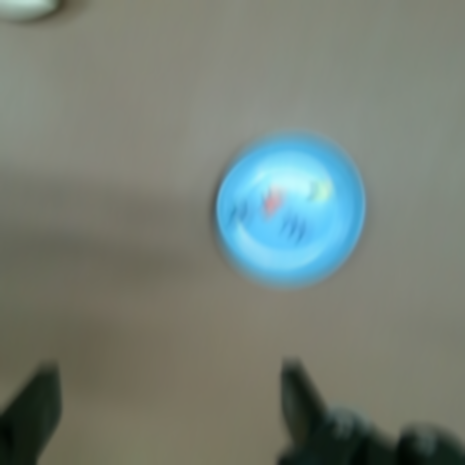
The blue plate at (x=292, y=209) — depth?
The camera is separated from the blue plate at (x=292, y=209) by 52.1 cm.
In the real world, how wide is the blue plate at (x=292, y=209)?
The width across the blue plate at (x=292, y=209) works out to 19.8 cm.
